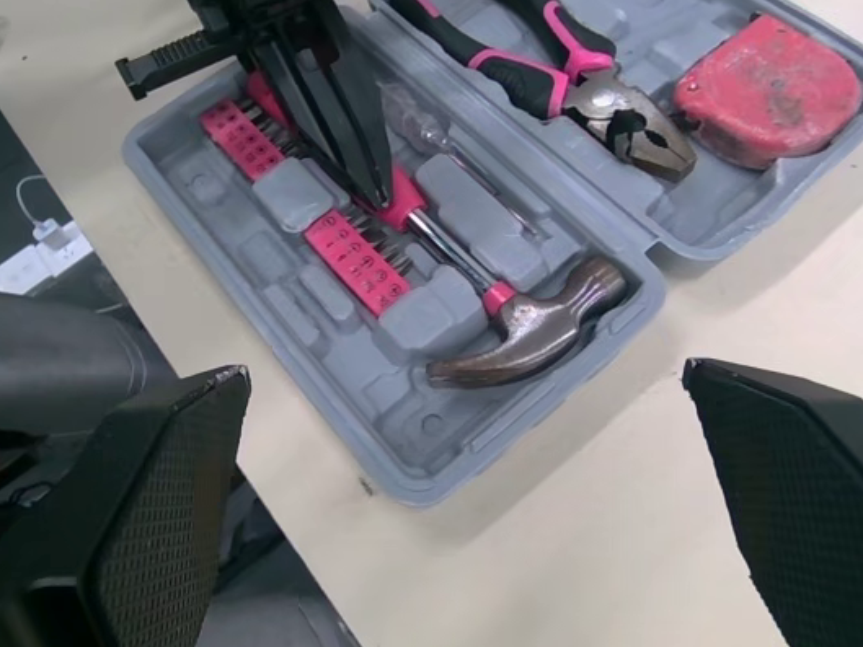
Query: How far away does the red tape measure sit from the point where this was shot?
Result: 241 mm
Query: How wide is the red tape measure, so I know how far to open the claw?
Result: 59 mm
